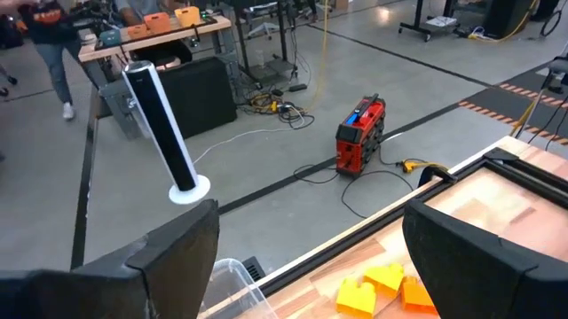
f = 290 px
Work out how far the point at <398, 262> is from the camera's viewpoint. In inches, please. 22.9
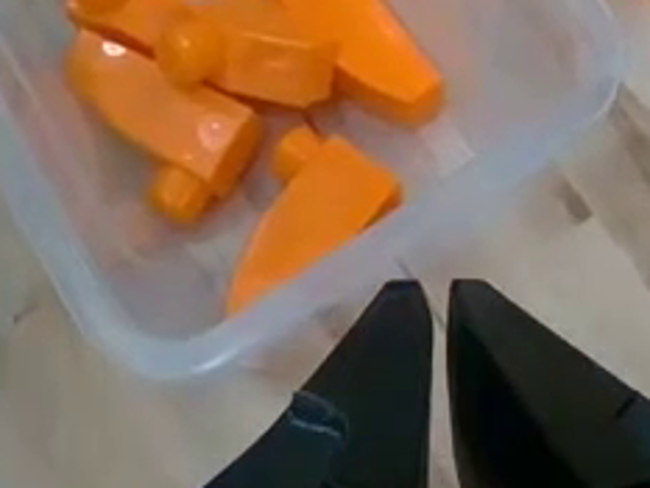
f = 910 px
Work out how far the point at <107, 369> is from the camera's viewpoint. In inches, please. 16.3
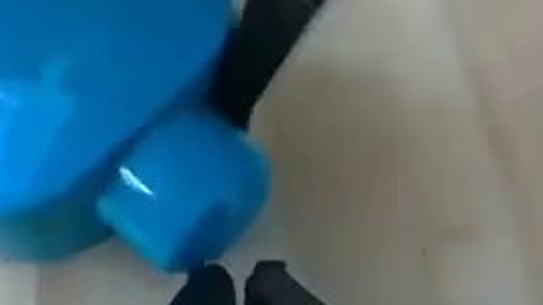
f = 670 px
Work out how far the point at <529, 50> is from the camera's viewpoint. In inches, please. 5.9
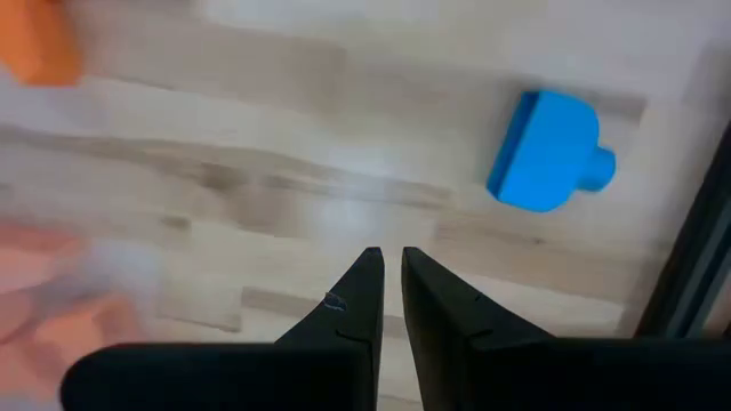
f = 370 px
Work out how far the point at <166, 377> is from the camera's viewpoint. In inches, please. 1.3
